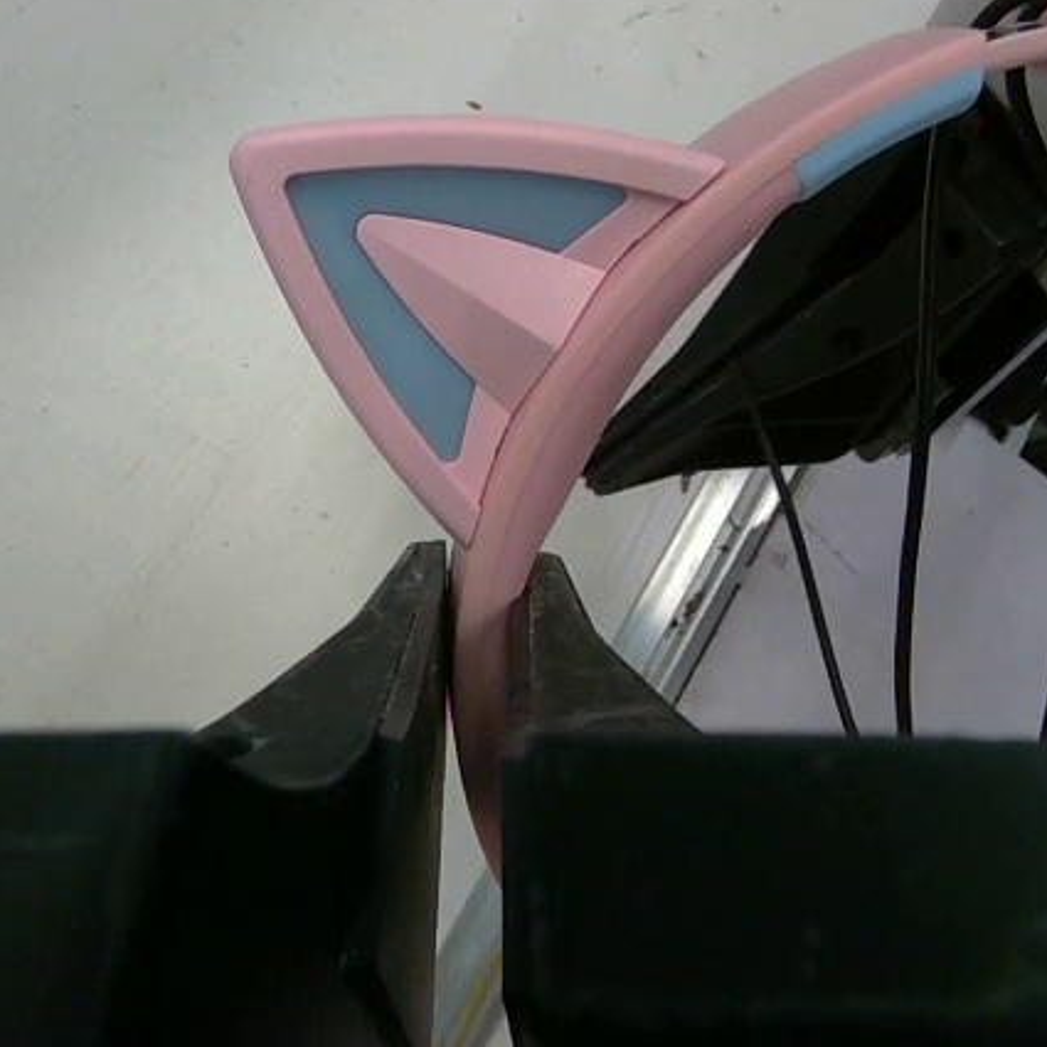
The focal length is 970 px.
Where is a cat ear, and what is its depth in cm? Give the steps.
Pixel: (437, 247)
Opposite edges: (267, 131), (567, 335)
Span in pixels = sqrt((567 - 267)^2 + (335 - 131)^2) = 363 px
Physical span ≈ 3.8 cm
Depth = focal length * physical span / span in pixels = 970 * 3.8 / 363 = 10.2 cm
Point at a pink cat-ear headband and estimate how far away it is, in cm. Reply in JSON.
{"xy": [486, 272], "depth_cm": 10.7}
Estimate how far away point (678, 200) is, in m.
0.106
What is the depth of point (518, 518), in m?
0.116
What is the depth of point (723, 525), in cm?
44.0
